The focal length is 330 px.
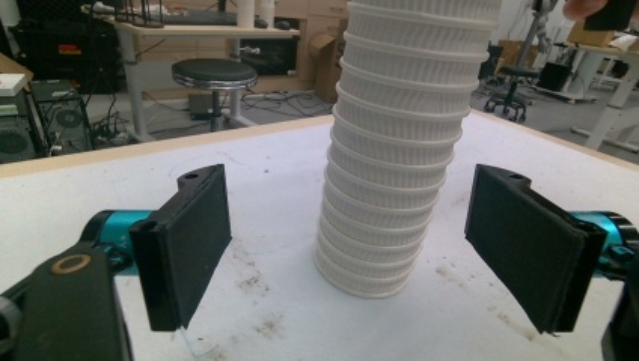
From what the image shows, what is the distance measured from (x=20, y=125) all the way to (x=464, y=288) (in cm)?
145.9

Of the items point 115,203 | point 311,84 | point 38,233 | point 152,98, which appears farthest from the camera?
point 311,84

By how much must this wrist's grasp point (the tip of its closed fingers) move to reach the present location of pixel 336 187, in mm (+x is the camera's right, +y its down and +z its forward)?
(1, -3, 94)

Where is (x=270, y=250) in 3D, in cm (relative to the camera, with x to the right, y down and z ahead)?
(-3.9, 5.6, 26.0)

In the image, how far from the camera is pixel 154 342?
7.26 inches

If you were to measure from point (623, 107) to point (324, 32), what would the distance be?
229.9 cm

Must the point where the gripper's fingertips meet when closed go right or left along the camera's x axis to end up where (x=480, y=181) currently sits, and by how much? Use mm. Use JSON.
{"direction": "right", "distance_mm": 38}

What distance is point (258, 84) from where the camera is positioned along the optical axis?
2.81 m

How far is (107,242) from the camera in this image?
0.07 m

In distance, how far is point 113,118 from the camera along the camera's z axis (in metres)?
1.83

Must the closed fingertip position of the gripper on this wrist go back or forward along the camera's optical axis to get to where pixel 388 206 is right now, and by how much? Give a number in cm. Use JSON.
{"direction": "forward", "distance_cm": 8.1}

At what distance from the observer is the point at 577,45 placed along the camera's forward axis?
2.25 meters

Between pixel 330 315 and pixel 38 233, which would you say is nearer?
pixel 330 315

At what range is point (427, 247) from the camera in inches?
11.31

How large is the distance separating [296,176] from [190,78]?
3.215 ft

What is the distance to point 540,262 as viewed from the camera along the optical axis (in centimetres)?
7.3

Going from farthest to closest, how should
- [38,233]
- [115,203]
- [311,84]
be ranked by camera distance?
1. [311,84]
2. [115,203]
3. [38,233]

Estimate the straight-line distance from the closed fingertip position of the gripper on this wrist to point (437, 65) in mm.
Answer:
88

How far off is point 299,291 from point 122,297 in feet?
0.37

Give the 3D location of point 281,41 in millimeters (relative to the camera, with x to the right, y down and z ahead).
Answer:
(-332, -1192, 2789)

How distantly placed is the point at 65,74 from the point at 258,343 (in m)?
2.80

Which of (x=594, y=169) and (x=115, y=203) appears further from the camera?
(x=594, y=169)

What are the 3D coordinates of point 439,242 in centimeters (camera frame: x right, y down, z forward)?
(10.8, 5.7, 29.5)

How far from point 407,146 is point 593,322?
0.20m

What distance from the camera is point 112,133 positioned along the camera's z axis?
173.2 cm

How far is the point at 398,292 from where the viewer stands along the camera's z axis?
0.24 meters

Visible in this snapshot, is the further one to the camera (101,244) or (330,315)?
(330,315)
